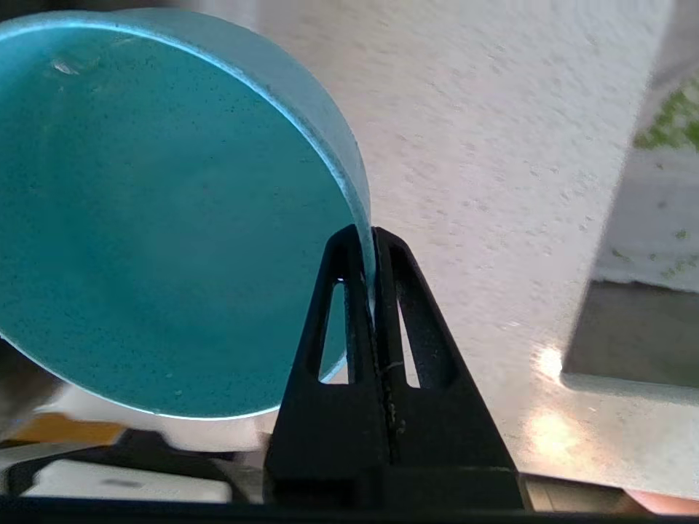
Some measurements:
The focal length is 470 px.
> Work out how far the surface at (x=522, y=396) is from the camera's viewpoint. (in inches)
Around 16.1 inches
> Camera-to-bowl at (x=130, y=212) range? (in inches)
Around 6.3 inches
